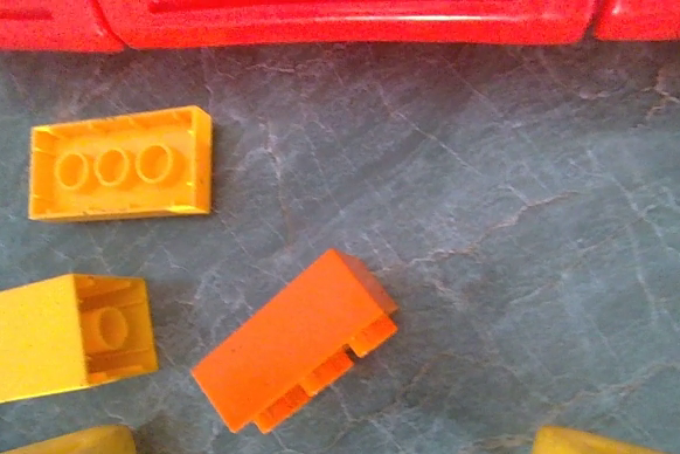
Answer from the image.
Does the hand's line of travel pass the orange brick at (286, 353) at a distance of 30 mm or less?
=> yes
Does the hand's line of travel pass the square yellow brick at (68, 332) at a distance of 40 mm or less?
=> no
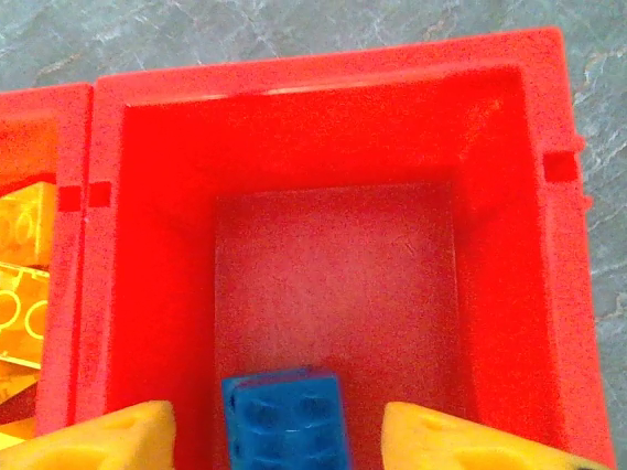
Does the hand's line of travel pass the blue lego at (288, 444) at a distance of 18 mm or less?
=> no
